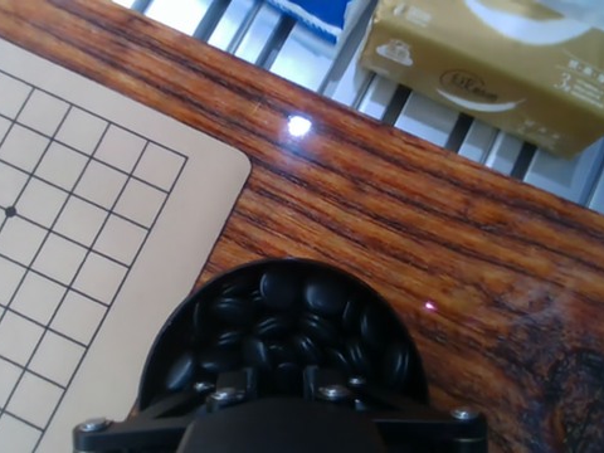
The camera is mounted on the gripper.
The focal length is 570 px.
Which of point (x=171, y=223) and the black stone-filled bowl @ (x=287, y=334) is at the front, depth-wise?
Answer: That would be the black stone-filled bowl @ (x=287, y=334).
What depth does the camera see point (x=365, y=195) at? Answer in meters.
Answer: I'd estimate 0.32 m.
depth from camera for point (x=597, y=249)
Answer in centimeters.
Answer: Somewhere near 32 cm.
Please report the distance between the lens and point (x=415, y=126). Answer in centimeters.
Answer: Point (x=415, y=126) sits about 33 cm away.
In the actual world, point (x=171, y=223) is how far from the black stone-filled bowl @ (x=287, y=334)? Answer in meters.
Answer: Roughly 0.09 m.
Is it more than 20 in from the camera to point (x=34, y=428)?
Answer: No.
